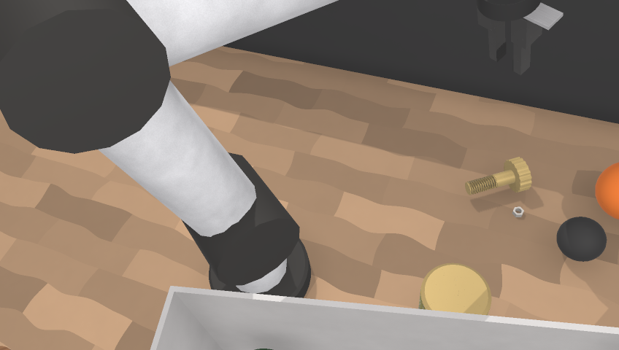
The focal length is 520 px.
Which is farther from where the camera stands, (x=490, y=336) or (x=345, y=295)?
(x=345, y=295)

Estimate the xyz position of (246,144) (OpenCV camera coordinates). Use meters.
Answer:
(-0.104, -0.050, 0.864)

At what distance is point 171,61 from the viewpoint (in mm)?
371

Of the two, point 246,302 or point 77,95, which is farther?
point 246,302

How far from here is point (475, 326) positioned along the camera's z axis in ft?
1.45

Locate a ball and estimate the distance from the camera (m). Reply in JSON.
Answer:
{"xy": [581, 238], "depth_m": 0.641}

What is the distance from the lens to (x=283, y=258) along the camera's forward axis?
1.976 feet

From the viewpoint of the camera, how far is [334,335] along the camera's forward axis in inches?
20.40

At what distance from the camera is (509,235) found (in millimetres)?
711

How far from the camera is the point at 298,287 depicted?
26.35 inches

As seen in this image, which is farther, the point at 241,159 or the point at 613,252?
the point at 613,252

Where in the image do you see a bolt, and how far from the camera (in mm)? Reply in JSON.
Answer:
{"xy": [509, 176], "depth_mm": 728}

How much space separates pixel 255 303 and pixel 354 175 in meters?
0.36

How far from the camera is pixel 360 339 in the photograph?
516mm

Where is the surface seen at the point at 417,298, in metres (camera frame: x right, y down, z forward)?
(0.139, 0.160, 0.677)

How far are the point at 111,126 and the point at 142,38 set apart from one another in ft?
0.22

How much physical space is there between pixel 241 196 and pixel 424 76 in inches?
18.71

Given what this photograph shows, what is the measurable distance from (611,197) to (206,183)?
51.7cm

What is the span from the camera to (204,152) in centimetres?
45.1
